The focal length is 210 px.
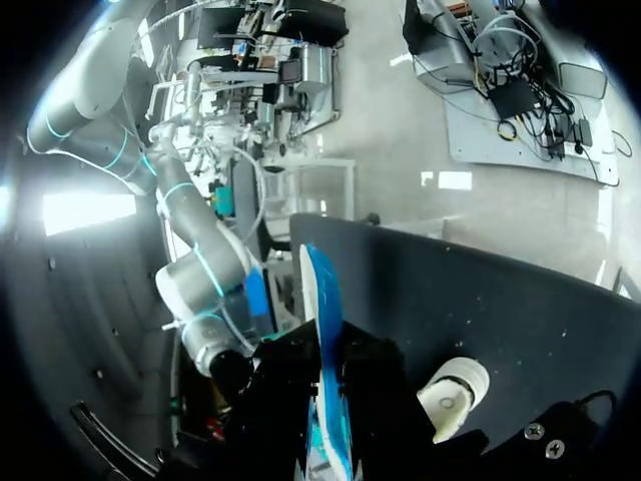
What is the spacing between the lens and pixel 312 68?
1.24 meters

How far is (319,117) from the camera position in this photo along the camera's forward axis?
1582mm

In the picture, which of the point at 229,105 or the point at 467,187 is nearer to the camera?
the point at 467,187

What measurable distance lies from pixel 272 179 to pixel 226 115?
155.2 cm

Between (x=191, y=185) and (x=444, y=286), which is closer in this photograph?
(x=444, y=286)

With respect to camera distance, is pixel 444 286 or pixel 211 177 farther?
pixel 211 177

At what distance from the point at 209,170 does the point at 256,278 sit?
9.134ft

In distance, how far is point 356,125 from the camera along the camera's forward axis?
1.35m

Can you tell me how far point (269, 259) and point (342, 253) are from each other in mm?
1056

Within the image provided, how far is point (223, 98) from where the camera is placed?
2.61 metres

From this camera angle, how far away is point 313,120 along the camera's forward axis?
65.79 inches

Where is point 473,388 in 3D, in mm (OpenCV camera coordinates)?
(165, 160, 154)

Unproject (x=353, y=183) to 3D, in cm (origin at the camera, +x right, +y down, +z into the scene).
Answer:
(19.7, -46.6, 153.0)

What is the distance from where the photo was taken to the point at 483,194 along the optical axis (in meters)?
0.72

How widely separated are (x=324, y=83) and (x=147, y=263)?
5245 mm

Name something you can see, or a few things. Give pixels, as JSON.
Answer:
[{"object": "insole", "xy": [323, 302]}]

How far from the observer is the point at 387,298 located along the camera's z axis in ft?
1.07

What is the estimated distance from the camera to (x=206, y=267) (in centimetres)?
29.5
